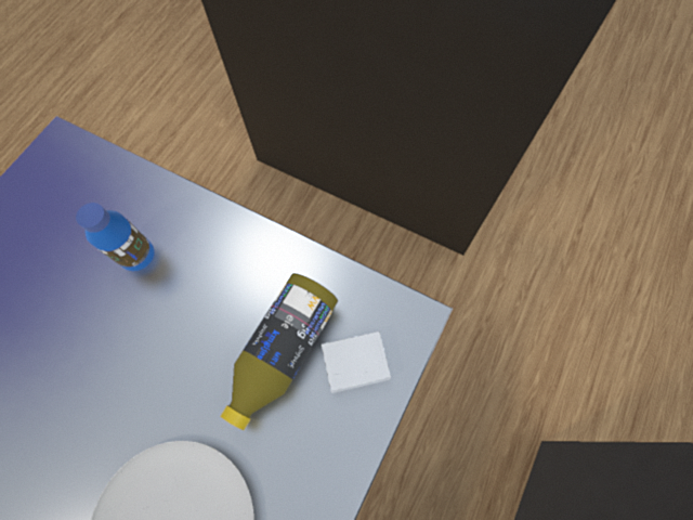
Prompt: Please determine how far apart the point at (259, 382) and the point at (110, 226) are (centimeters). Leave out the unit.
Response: 24.0

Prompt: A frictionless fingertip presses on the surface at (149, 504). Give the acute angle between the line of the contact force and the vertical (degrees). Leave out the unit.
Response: 0

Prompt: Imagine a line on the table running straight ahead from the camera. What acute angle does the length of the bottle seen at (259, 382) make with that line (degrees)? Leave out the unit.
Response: 31

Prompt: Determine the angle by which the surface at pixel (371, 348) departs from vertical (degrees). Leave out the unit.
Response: 90

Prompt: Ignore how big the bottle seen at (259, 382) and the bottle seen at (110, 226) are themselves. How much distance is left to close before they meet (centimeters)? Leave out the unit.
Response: 18.0

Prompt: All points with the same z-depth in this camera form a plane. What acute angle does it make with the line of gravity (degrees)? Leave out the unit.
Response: 69

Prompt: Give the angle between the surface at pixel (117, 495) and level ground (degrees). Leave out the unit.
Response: 25

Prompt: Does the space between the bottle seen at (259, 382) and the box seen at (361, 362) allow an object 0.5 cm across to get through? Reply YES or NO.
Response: YES.

